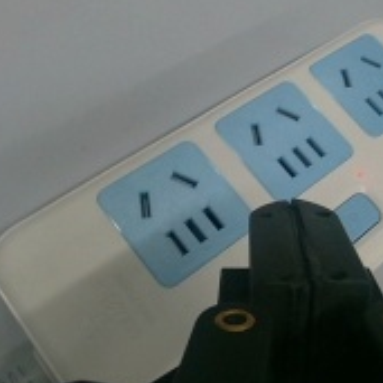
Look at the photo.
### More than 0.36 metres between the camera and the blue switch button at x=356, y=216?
No

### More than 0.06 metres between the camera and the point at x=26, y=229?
Yes

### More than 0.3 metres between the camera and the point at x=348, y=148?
No

